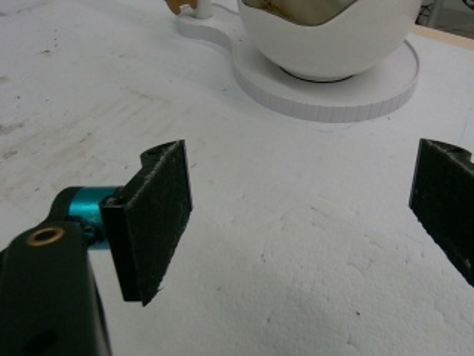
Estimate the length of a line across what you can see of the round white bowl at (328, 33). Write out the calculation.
Actual size ≈ 10.8 cm
Edge pixels: (252, 40), (402, 40)
Apparent size = 402 - 252 = 150 px
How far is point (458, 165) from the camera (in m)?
0.090
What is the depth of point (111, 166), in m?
0.212
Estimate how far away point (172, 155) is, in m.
0.102
